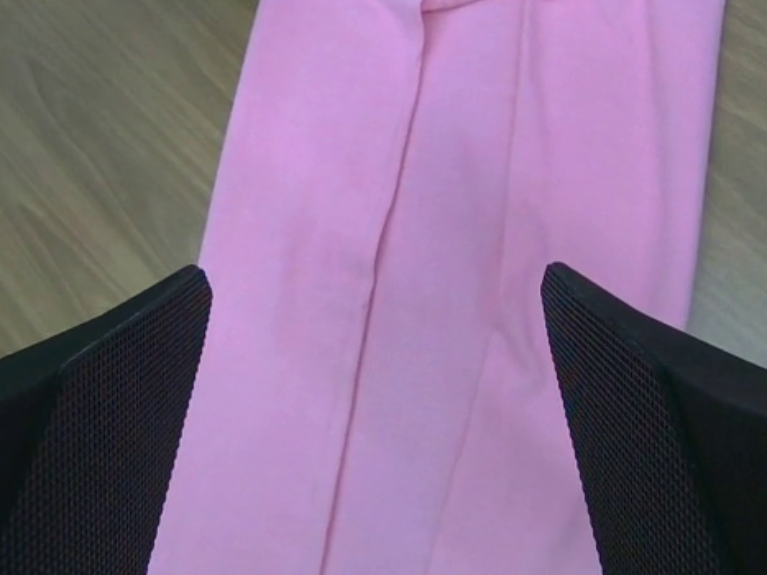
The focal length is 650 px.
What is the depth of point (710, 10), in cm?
29.3
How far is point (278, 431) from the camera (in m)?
0.33
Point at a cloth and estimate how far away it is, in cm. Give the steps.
Position in the image: (475, 99)
Endpoints: (224, 155), (699, 232)
Apparent span = √((699 - 224)² + (232 - 155)²) = 481 px
True span ≈ 24.3 cm
Depth = focal length · true span / apparent span = 650 · 24.3 / 481 = 32.8 cm
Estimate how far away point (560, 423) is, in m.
0.29
